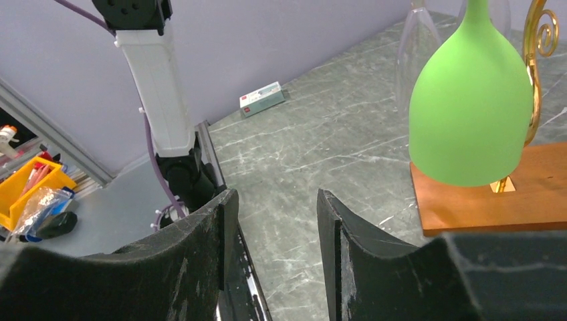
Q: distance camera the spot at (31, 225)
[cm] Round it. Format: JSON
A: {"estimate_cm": 67}
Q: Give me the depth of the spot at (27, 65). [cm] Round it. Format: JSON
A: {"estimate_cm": 57}
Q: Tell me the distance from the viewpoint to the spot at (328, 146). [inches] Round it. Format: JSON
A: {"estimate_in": 22}
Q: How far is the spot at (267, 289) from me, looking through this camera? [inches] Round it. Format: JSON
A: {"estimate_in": 16}
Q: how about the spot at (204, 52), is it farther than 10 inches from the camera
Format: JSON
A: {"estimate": true}
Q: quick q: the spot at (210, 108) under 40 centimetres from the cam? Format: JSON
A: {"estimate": false}
